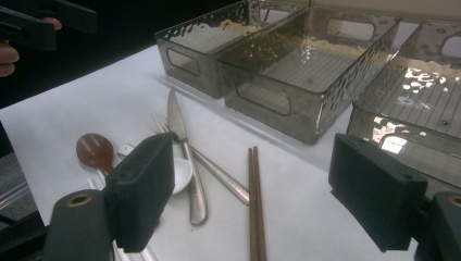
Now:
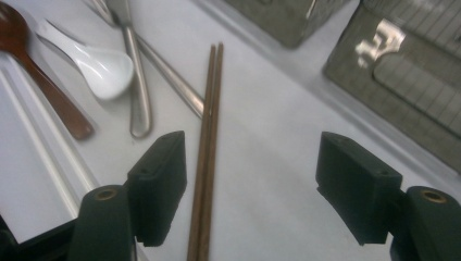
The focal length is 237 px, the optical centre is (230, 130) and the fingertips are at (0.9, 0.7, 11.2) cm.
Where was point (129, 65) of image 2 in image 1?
[190, 167]
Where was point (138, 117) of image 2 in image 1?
[196, 207]
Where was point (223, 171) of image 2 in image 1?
[274, 249]
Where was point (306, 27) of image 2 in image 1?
[318, 128]
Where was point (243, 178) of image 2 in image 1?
[293, 255]
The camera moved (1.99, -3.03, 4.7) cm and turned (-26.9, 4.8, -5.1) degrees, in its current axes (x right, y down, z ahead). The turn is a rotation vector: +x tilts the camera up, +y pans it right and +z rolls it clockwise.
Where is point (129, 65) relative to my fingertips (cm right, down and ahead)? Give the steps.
In image 1: (190, 167)
Lens distortion: small
With the camera's turn undone = (190, 167) rotated by (26.9, -4.8, 5.1) degrees = (169, 48)
Shift in x = 169 − 129 = 40 px
Pixels from centre = 169 − 230 = -61 px
Depth = (focal length × move right − pixels from centre × move ahead) / shift = (237 × 1.99 − (-61) × 4.7) / 40 = (471.63 − (-286.7)) / 40 = 758.33 / 40 = 19.0 cm
Right of the camera = (x − centre x) × depth / focal length = (129 − 230) × 19.0 / 237 = -8.1 cm
Down from the camera = (y − centre y) × depth / focal length = (65 − 130) × 19.0 / 237 = -5.2 cm
From the fingertips = (right, down, depth) − fingertips = (-8.1, -5.2, 19.0) − (0.9, 0.7, 11.2) = (-9.0, -5.9, 7.8) cm
Between the fingers? no
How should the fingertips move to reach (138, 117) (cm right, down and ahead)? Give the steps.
In image 1: (196, 207)
Lens distortion: small
With the camera's turn undone = (196, 207) rotated by (26.9, -4.8, 5.1) degrees = (175, 89)
Shift in x = 175 − 138 = 37 px
Pixels from centre = 175 − 230 = -55 px
Depth = (focal length × move right − pixels from centre × move ahead) / shift = (237 × 1.99 − (-55) × 4.7) / 37 = (471.63 − (-258.5)) / 37 = 730.13 / 37 = 19.7 cm
Right of the camera = (x − centre x) × depth / focal length = (138 − 230) × 19.7 / 237 = -7.6 cm
Down from the camera = (y − centre y) × depth / focal length = (117 − 130) × 19.7 / 237 = -1.1 cm
From the fingertips = (right, down, depth) − fingertips = (-7.6, -1.1, 19.7) − (0.9, 0.7, 11.2) = (-8.5, -1.8, 8.5) cm
Between the fingers? no
